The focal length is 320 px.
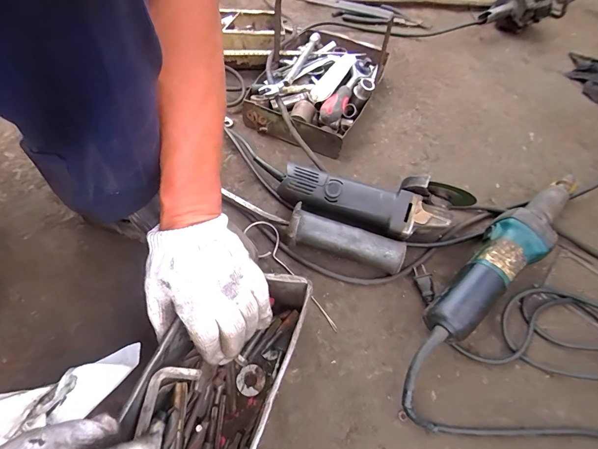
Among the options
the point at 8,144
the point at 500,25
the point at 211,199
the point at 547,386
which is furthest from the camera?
the point at 500,25

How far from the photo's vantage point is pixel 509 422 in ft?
1.230

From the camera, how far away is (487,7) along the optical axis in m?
0.974

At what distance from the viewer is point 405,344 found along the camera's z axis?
16.51 inches

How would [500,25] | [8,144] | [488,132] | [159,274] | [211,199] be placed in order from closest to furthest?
[159,274] → [211,199] → [8,144] → [488,132] → [500,25]

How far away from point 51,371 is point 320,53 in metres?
0.731

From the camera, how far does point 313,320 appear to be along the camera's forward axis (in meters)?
0.430

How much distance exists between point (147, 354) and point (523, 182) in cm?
66.3

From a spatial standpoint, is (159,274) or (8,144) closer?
(159,274)

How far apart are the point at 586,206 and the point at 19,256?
88.3 cm

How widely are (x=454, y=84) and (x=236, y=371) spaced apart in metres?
0.788

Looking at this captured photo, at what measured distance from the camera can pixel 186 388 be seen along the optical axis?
33.5cm

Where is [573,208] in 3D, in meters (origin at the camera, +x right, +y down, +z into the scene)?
(0.463, -0.028, 0.539)

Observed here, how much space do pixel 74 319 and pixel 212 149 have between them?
11.72 inches

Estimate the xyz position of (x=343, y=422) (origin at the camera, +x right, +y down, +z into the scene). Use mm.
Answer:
(52, 229, 370)

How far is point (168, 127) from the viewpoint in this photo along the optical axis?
0.302 meters

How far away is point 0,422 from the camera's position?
0.298 m

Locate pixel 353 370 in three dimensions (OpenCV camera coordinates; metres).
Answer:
(0.068, 0.182, 0.400)

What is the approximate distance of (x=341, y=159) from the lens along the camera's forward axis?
611 mm

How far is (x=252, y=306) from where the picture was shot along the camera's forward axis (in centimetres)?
33.5

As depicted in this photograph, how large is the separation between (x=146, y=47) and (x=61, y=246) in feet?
1.239

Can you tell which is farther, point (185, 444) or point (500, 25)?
point (500, 25)

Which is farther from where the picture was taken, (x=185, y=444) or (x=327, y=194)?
(x=327, y=194)
